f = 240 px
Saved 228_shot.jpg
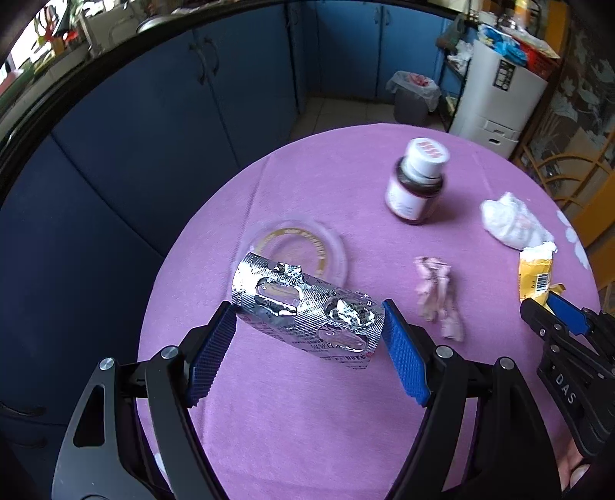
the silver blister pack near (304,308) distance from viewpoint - 10.2 cm
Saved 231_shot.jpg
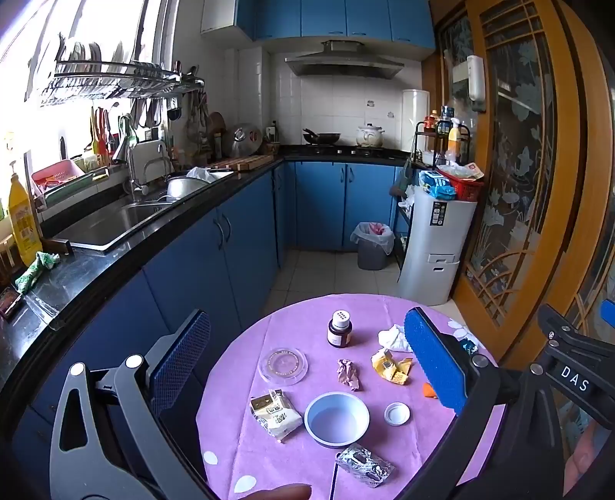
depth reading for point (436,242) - 114.3 cm
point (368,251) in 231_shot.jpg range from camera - 164.7 cm
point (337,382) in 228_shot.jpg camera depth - 14.0 cm
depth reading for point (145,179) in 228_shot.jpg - 32.2 cm
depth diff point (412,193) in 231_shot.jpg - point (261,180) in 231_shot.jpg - 26.3 cm
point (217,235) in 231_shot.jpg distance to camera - 73.3 cm
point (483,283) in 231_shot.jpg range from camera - 102.2 cm
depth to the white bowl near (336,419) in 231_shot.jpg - 28.3 cm
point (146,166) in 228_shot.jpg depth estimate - 31.9 cm
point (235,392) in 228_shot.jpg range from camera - 14.1 cm
